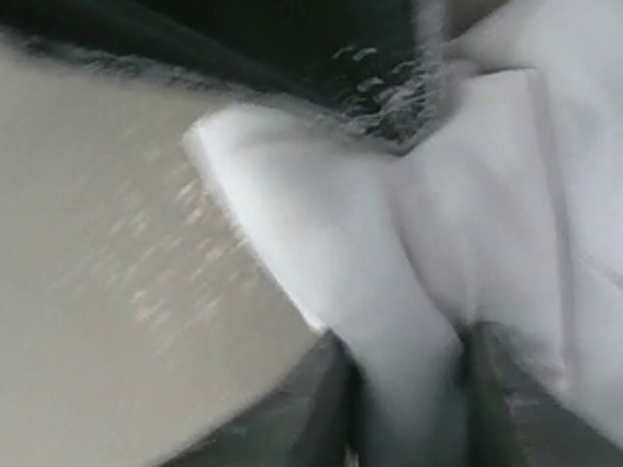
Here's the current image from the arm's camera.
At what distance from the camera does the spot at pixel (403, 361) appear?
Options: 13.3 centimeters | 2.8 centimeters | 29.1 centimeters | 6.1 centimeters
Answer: 13.3 centimeters
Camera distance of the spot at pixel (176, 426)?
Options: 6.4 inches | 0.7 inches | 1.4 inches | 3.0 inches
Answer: 6.4 inches
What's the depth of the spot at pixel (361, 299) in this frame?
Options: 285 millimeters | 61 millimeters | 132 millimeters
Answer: 132 millimeters
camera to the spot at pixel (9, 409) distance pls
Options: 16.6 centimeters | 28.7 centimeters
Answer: 16.6 centimeters
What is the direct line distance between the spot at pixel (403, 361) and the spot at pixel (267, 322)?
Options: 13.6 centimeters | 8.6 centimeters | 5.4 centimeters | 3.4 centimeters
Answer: 3.4 centimeters
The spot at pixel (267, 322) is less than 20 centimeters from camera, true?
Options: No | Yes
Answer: Yes
